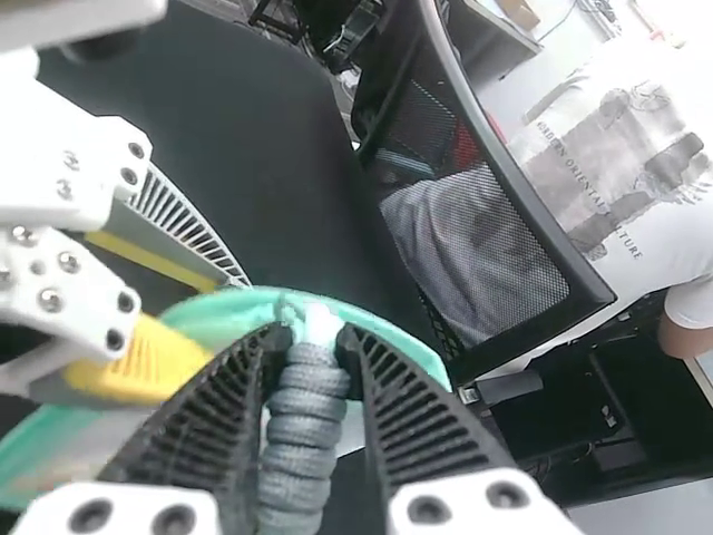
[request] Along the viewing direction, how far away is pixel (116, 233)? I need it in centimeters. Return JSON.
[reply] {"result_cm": 17.1}
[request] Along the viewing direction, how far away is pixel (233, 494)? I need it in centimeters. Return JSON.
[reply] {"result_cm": 8.5}
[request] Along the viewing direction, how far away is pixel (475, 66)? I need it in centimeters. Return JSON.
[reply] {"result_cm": 232.4}
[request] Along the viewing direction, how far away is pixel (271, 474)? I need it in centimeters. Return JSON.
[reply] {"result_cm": 11.5}
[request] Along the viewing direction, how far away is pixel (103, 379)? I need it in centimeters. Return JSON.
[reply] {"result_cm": 12.4}
